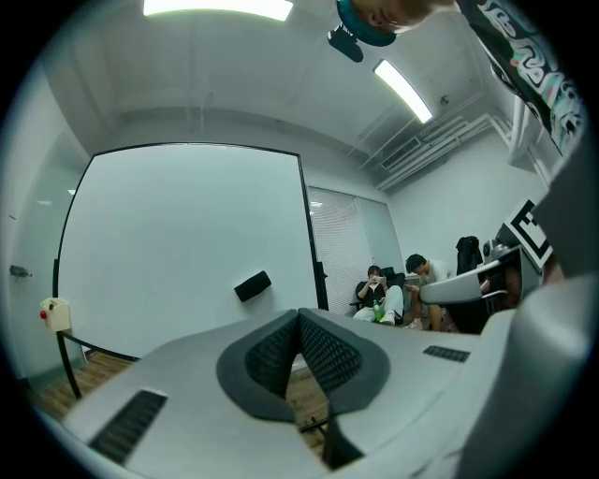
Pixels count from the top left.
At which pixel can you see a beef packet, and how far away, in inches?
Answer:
No beef packet in view.
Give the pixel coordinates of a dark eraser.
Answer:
(252, 285)
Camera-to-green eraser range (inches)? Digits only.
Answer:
Not in this picture.
